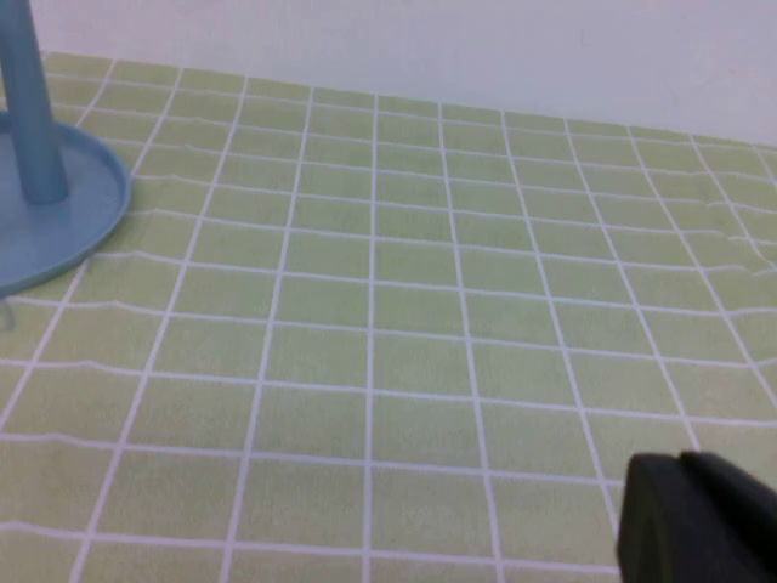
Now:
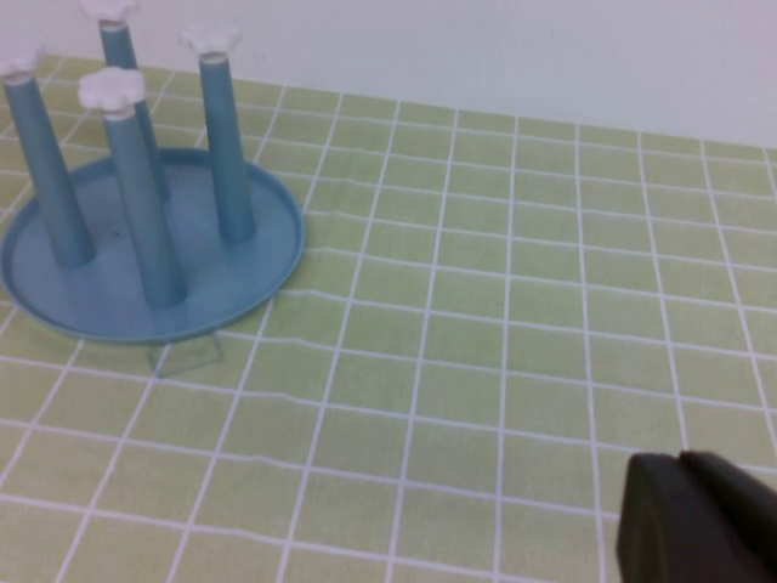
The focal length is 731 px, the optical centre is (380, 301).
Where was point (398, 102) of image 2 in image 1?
[246, 78]
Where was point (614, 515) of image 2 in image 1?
[507, 473]
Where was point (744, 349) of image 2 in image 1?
[628, 303]
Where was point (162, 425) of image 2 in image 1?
out of view
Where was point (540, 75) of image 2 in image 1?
[398, 49]
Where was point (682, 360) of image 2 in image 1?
[564, 312]
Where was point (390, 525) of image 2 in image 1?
[229, 505]
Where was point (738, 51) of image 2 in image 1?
[595, 21]
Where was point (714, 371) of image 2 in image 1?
[599, 322]
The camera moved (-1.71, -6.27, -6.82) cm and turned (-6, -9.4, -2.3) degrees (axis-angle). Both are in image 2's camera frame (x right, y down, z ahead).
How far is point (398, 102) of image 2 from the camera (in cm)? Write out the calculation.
Same point in image 1: (246, 78)
Lens distortion: small
With the camera's turn undone = (246, 78) rotated by (6, 9.4, 2.3) degrees = (375, -8)
Shift in y = -8 - 102 = -110 px
Pixels from centre = -8 - 301 = -309 px
Depth = (focal length * move down - pixels from centre * move ahead) / shift = (731 * (-6.27) - (-309) * (-6.82)) / (-110) = (-4583.37 - 2107.38) / (-110) = -6690.75 / (-110) = 60.8 cm
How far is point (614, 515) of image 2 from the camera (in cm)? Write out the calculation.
Same point in image 1: (507, 473)
Lens distortion: small
With the camera's turn undone = (507, 473) rotated by (6, 9.4, 2.3) degrees = (626, 407)
Shift in y = 407 - 515 = -108 px
Pixels from centre = 407 - 301 = 106 px
Depth = (focal length * move down - pixels from centre * move ahead) / shift = (731 * (-6.27) - 106 * (-6.82)) / (-108) = (-4583.37 - (-722.92)) / (-108) = -3860.45 / (-108) = 35.7 cm
